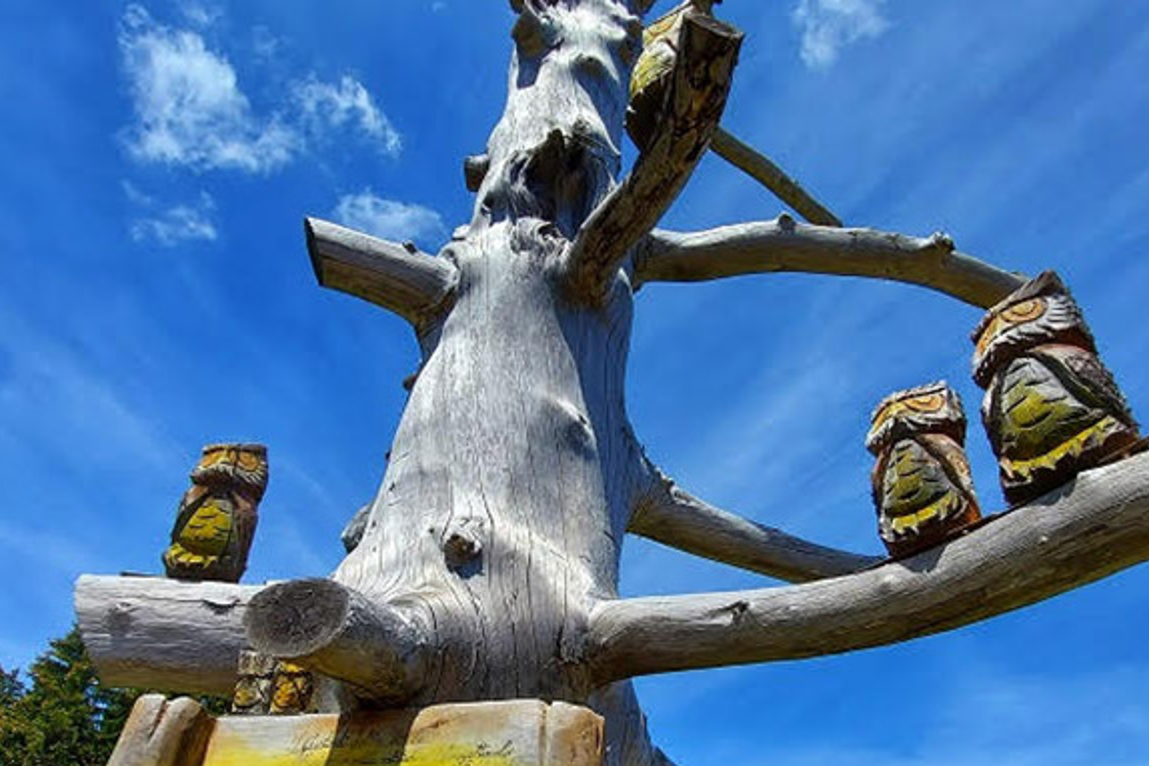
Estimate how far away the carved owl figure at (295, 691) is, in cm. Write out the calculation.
Edge pixels: (291, 663), (291, 715)
Actual span ≈ 11.8 cm
Span in the image = 715 - 663 = 52 px
Focal length ≈ 880 px
Depth = focal length · actual span / span in the image = 880 · 11.8 / 52 = 199.7 cm
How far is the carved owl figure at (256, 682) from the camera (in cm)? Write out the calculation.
Edge pixels: (256, 652), (246, 714)
Actual span ≈ 14.1 cm
Span in the image = √((256 - 246)² + (714 - 652)²) = 63 px
Depth = focal length · actual span / span in the image = 880 · 14.1 / 63 = 197.0 cm
